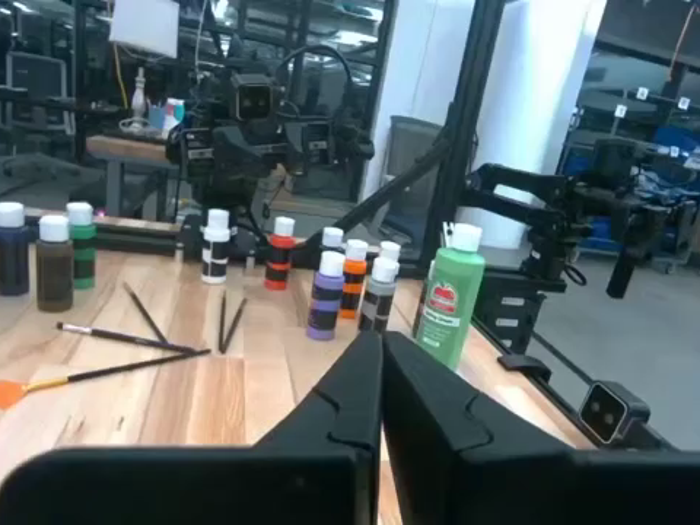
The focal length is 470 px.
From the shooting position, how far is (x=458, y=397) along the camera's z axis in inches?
2.84

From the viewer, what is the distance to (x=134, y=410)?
0.37m

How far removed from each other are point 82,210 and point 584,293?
4102mm

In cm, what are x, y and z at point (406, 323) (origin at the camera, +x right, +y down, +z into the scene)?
(7.6, 8.2, 64.1)

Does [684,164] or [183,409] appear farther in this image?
[684,164]

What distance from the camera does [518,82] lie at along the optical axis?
4.27m

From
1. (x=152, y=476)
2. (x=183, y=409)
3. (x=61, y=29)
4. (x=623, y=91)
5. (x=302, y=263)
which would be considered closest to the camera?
(x=152, y=476)

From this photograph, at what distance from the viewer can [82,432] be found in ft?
1.11

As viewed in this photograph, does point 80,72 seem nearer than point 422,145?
No

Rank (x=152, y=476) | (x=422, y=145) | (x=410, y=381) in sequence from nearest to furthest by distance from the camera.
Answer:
1. (x=152, y=476)
2. (x=410, y=381)
3. (x=422, y=145)

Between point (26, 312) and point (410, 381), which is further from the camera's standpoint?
point (26, 312)

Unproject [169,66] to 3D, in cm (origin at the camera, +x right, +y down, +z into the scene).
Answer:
(-79.7, -86.7, 207.9)

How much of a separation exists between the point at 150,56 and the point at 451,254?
6.562ft

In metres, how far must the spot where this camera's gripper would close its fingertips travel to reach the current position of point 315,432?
0.05

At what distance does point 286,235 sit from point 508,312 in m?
0.46

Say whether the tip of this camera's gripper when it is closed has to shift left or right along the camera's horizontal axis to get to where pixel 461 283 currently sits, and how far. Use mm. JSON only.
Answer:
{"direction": "right", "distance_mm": 100}

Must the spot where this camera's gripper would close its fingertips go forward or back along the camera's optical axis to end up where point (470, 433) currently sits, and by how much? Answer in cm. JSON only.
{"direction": "back", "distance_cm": 4.8}

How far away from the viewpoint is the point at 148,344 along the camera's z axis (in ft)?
1.54

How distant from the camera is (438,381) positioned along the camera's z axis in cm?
7.8

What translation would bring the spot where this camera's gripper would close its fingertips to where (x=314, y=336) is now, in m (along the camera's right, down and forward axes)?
(-0.050, 0.065, 0.435)

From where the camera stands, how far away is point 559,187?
0.84 m

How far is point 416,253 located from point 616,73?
201.94 inches

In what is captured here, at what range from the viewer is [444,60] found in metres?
4.62

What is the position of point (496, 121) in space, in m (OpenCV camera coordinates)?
(1.372, -1.317, 4.439)

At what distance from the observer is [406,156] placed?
299.3 centimetres

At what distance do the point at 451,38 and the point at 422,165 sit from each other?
4407 millimetres

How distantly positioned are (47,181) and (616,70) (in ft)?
18.44
